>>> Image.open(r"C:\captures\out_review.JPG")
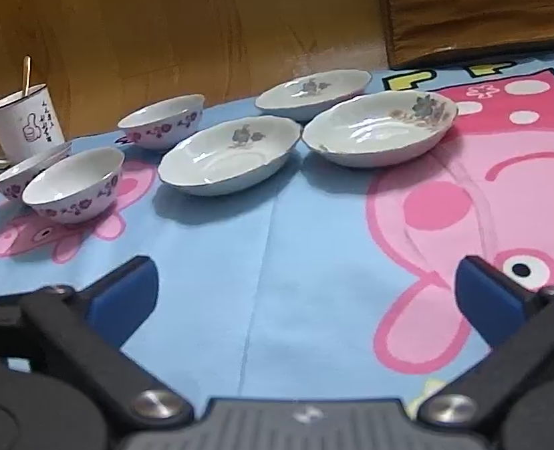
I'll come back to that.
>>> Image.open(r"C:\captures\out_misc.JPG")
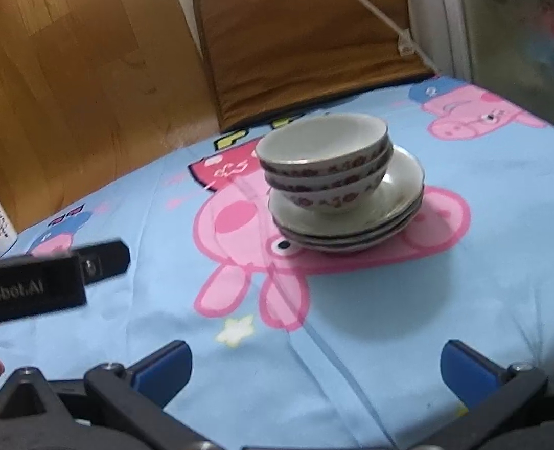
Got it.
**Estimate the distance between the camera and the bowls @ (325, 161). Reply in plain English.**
Close to 22.5 centimeters.

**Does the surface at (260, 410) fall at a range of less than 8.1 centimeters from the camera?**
No.

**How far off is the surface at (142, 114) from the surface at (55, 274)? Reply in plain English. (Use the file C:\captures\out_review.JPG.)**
Around 23.2 centimeters.

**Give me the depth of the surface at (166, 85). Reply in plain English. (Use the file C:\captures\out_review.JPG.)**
62.6 centimeters.

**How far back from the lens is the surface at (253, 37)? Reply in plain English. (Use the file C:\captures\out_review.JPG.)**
I'd estimate 59.7 centimeters.

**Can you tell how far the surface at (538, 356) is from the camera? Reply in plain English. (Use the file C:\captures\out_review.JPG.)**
It's 6.8 centimeters away.

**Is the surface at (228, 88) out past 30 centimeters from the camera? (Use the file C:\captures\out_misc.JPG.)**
Yes.

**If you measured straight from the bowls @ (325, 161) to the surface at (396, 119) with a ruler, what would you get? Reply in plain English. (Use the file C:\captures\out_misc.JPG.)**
Close to 25.2 centimeters.

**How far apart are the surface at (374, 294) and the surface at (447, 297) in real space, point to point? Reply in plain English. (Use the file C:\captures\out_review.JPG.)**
Best guess: 3.7 centimeters.

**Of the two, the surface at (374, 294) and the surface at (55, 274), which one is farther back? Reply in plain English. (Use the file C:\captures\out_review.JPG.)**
The surface at (55, 274) is more distant.

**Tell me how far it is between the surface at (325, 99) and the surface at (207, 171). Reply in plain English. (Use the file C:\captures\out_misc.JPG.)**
Roughly 21.8 centimeters.

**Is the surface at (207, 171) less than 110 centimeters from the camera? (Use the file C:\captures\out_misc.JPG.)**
Yes.

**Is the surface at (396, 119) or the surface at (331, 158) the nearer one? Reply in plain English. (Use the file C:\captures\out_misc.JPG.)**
That's the surface at (331, 158).

